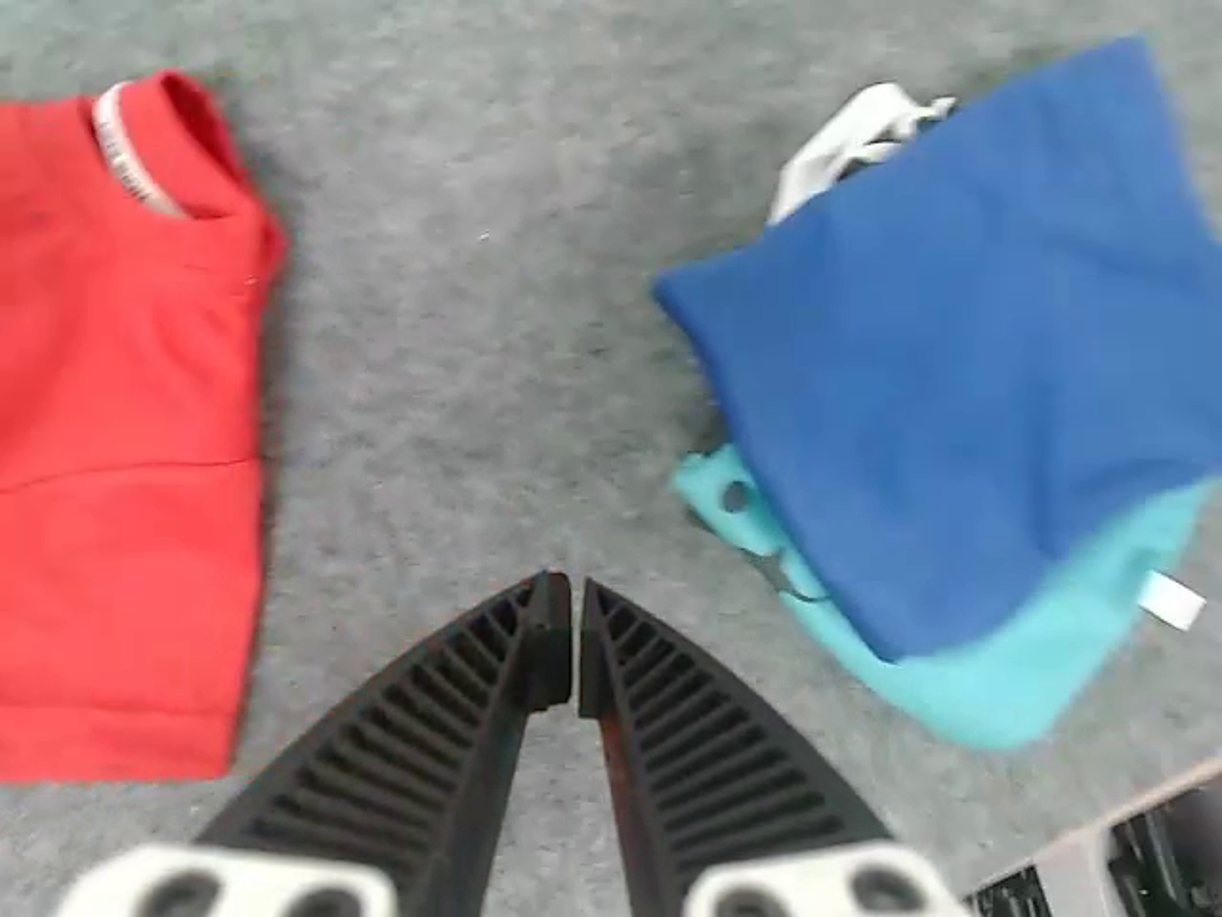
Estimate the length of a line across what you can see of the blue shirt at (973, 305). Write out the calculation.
Actual size ≈ 12.7 cm
Edges: (891, 158), (1097, 527)
Size in the image = √((1097 − 891)² + (527 − 158)²) = 423 px
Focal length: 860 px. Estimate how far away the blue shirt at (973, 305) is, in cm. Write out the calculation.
Distance from the camera = focal length × actual size / size in the image = 860 × 12.7 / 423 = 25.8 cm
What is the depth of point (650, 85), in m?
0.306
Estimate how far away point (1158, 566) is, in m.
0.285
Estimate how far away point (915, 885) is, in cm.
7.4
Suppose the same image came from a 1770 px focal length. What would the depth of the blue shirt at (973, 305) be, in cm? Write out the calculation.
Distance from the camera = focal length × actual size / size in the image = 1770 × 12.7 / 423 = 53.1 cm
